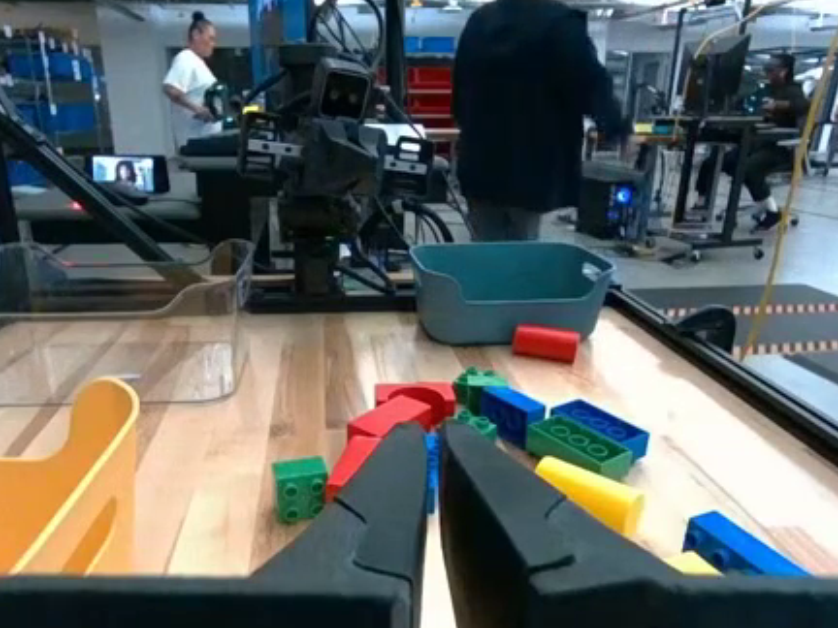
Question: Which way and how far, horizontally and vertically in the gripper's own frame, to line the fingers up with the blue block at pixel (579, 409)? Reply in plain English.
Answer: To center the blue block at pixel (579, 409) on the tool axis, the gripper moves 150mm right and 159mm down.

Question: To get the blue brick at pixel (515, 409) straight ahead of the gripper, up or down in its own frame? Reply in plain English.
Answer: For pointing at the blue brick at pixel (515, 409), the required vertical shift in the gripper frame is down.

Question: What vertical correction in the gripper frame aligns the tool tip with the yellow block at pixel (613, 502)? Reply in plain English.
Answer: The gripper's vertical error to the yellow block at pixel (613, 502), expressed in its own frame, is 159mm down.

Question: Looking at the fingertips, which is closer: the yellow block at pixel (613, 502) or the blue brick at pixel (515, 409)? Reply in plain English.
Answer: Of the two candidates, the yellow block at pixel (613, 502) and the blue brick at pixel (515, 409), the one nearest the TCP is the yellow block.

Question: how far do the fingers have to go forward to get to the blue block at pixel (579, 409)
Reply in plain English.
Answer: The remaining forward travel before the fingers are even with the blue block at pixel (579, 409) is 331mm.

